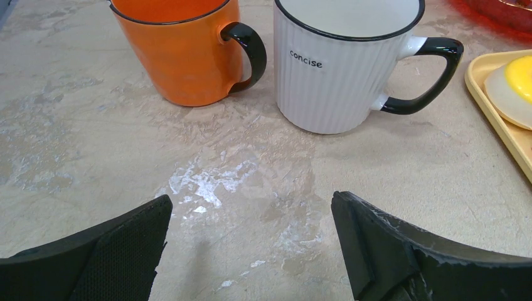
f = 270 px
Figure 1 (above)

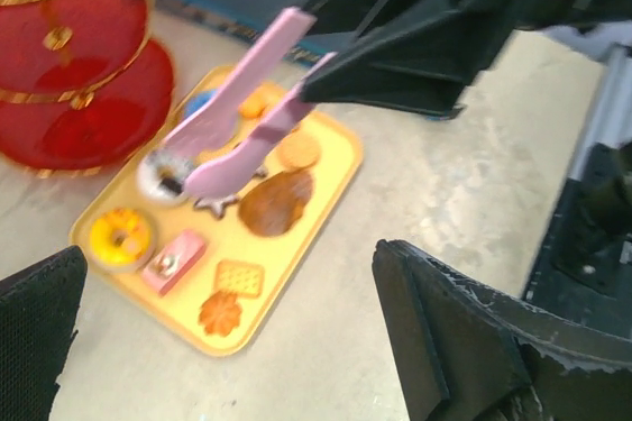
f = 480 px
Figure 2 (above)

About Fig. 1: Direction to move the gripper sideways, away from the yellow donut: left.
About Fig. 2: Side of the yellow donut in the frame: left.
